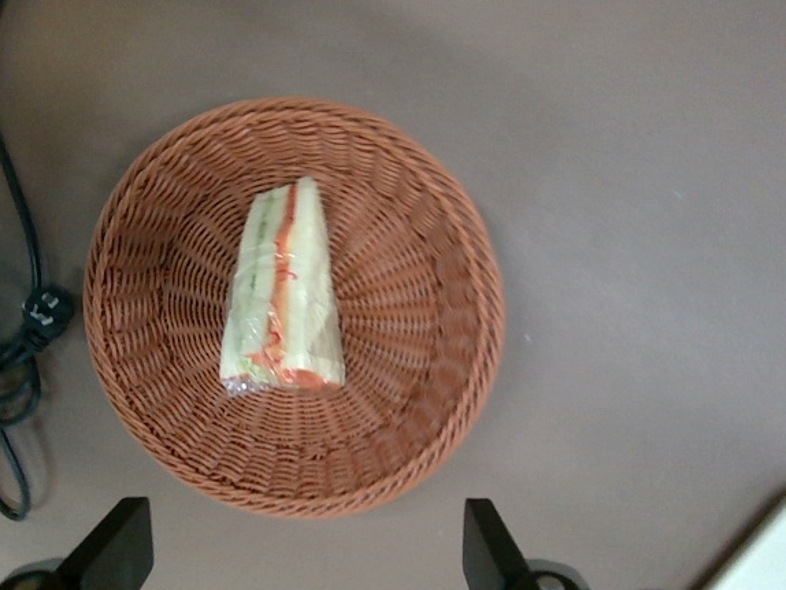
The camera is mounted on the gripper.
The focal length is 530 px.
Which horizontal direction does the round orange-brown wicker basket at <458, 274> take toward the sandwich in this image, right or left?
(a) left
(b) right
=> (a) left
what vertical direction in the picture gets the gripper away from the sandwich, down or up?
(a) up
(b) down
=> (b) down
